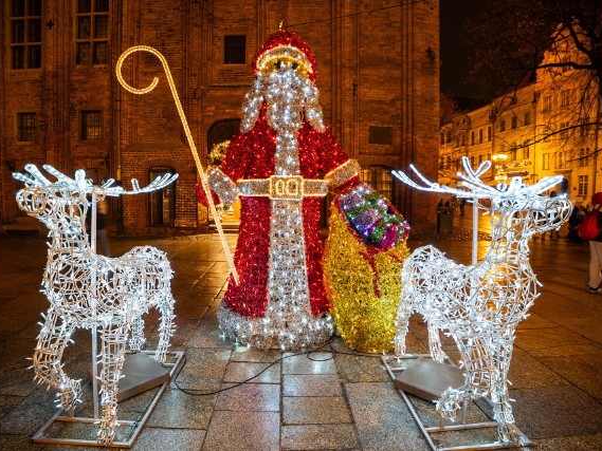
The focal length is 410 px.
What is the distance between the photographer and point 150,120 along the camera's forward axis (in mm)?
14863

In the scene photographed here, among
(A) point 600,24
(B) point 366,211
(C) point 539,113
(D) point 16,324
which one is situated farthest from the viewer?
(C) point 539,113

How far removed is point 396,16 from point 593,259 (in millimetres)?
11442

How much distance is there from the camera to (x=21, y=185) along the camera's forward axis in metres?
15.7

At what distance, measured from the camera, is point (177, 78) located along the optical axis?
582 inches

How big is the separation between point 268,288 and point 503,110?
12.2 metres

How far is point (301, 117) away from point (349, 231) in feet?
4.14

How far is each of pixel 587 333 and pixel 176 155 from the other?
42.9 ft

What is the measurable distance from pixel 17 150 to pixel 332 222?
53.6 feet

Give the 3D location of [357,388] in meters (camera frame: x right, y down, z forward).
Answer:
(0.47, 1.38, 3.50)

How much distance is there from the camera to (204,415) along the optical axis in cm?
305

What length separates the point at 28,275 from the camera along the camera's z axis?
26.9ft

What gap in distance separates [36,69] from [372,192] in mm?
16680

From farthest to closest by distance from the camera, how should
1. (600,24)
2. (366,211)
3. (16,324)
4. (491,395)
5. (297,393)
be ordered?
(600,24), (16,324), (366,211), (297,393), (491,395)

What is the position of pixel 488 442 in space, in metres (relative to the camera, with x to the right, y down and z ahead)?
(1.27, 1.47, 2.84)

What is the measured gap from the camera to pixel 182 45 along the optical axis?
14739 millimetres

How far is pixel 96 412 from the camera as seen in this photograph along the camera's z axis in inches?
115

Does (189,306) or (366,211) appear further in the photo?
(189,306)

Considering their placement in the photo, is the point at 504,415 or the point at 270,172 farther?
the point at 270,172

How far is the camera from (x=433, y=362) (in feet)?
11.9

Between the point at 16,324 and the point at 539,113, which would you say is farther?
the point at 539,113

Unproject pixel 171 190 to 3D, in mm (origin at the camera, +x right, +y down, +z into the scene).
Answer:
(-4810, -1302, 15210)

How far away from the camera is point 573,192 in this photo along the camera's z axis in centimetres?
2989
